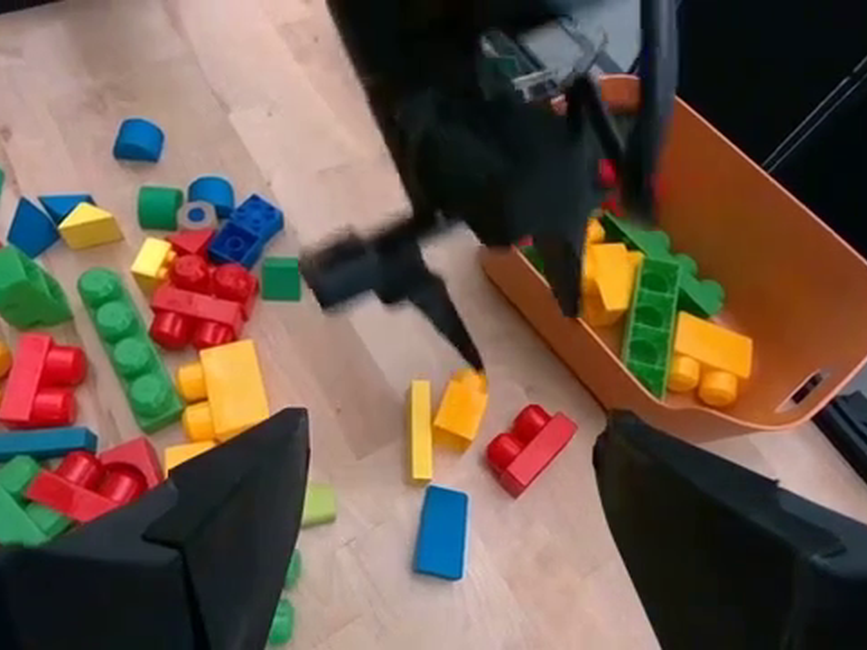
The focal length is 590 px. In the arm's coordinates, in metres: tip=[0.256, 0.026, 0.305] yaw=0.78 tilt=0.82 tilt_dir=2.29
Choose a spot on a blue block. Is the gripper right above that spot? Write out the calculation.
Blue block: at (441, 542)
Where the gripper would land: (389, 562)
Error right in the picture ≈ 0.033 m
Error up in the picture ≈ 0.011 m
Picture right, in the arm's axes = (cos(yaw), sin(yaw)) = (cos(0.78), sin(0.78)) = (0.711, 0.703)
Picture up, in the arm's axes = (-sin(yaw), cos(yaw)) = (-0.703, 0.711)
Move = error right × picture right + error up × picture up = 0.033 × (0.711, 0.703) + 0.011 × (-0.703, 0.711) = (0.016, 0.031) m
Target = tip + move = (0.256, 0.026) + (0.016, 0.031) = (0.272, 0.057) m
Length of the move = √(0.016² + 0.031²) = 0.035 m
Lined up (within 0.02 m)? 0.035 ≥ 0.02, so no
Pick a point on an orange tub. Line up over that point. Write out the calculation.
Orange tub: at (806, 304)
Where the gripper would land: (389, 562)
Error right in the picture ≈ 0.302 m
Error up in the picture ≈ 0.173 m
Picture right, in the arm's axes = (cos(yaw), sin(yaw)) = (cos(0.78), sin(0.78)) = (0.711, 0.703)
Picture up, in the arm's axes = (-sin(yaw), cos(yaw)) = (-0.703, 0.711)
Move = error right × picture right + error up × picture up = 0.302 × (0.711, 0.703) + 0.173 × (-0.703, 0.711) = (0.093, 0.335) m
Target = tip + move = (0.256, 0.026) + (0.093, 0.335) = (0.349, 0.361) m
Length of the move = √(0.093² + 0.335²) = 0.348 m
Lined up before moving (within 0.02 m)? 0.348 ≥ 0.02, so no
